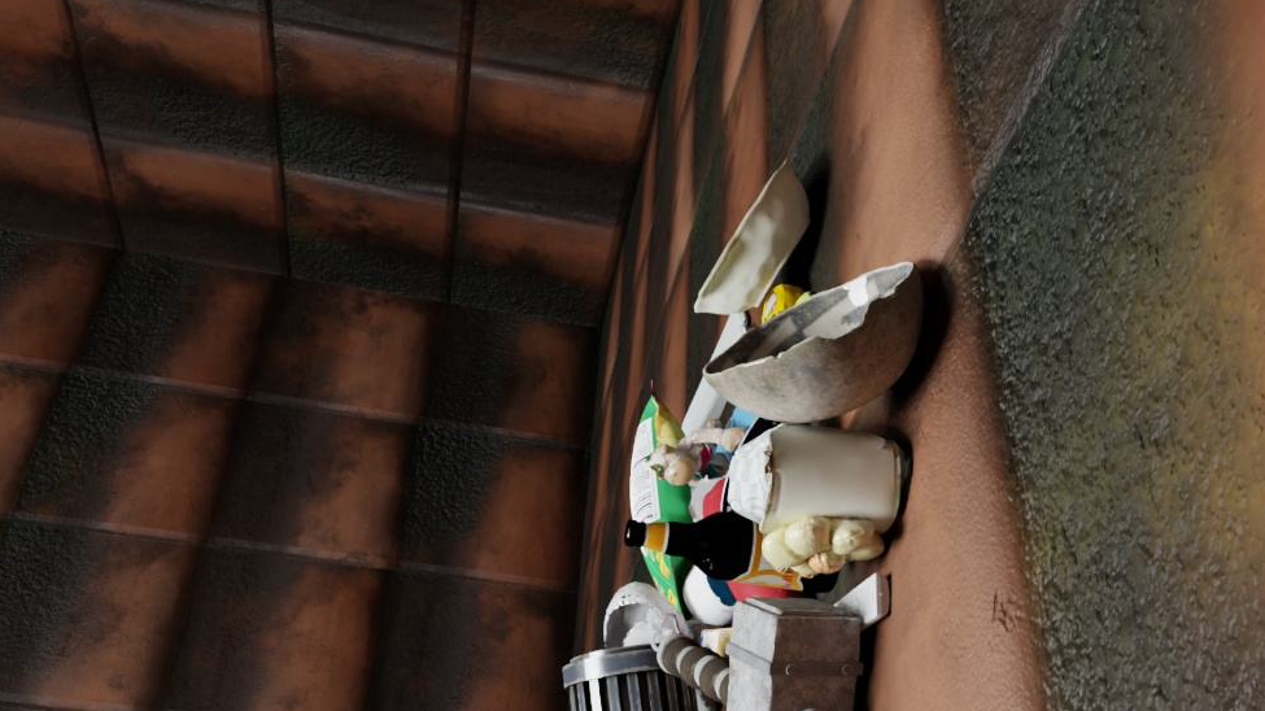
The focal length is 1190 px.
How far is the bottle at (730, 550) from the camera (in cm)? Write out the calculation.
Endpoints: (630, 520), (815, 595)
Real size ≈ 17.1 cm
Size in the image = √((815 - 630)² + (595 - 520)²) = 200 px
Distance = focal length × real size / size in the image = 1190 × 17.1 / 200 = 101.7 cm
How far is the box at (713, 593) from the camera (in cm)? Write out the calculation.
Endpoints: (700, 478), (710, 624)
Real size ≈ 15.8 cm
Size in the image = √((710 - 700)² + (624 - 478)²) = 146 px
Distance = focal length × real size / size in the image = 1190 × 15.8 / 146 = 128.8 cm
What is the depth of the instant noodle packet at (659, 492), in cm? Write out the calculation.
Endpoints: (661, 402), (661, 594)
Real size ≈ 22.6 cm
Size in the image = 594 - 402 = 192 px
Distance = focal length × real size / size in the image = 1190 × 22.6 / 192 = 140.1 cm
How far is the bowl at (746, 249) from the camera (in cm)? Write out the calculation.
Endpoints: (789, 161), (697, 313)
Real size ≈ 19.3 cm
Size in the image = √((789 - 697)² + (313 - 161)²) = 178 px
Distance = focal length × real size / size in the image = 1190 × 19.3 / 178 = 129.0 cm
